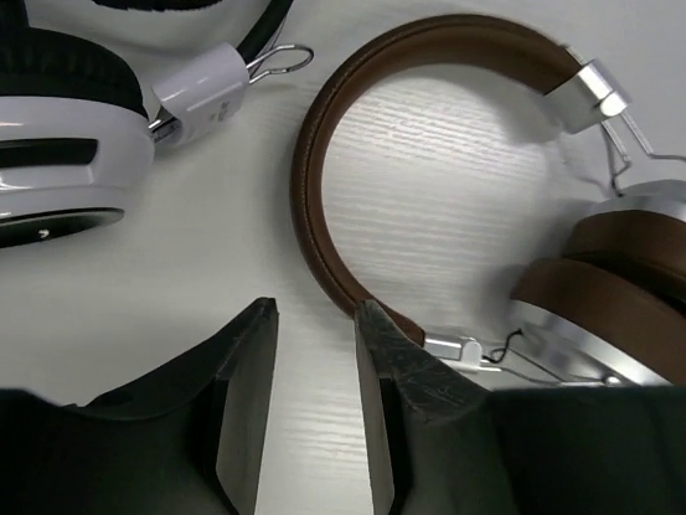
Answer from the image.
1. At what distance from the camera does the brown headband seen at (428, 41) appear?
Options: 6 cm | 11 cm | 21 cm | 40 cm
21 cm
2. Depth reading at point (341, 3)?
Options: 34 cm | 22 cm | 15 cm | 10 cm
22 cm
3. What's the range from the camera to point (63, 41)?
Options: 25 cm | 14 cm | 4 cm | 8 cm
14 cm
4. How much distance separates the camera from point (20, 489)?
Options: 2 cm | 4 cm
4 cm
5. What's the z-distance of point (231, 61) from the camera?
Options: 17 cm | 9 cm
17 cm
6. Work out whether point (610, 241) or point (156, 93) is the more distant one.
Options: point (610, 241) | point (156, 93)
point (610, 241)
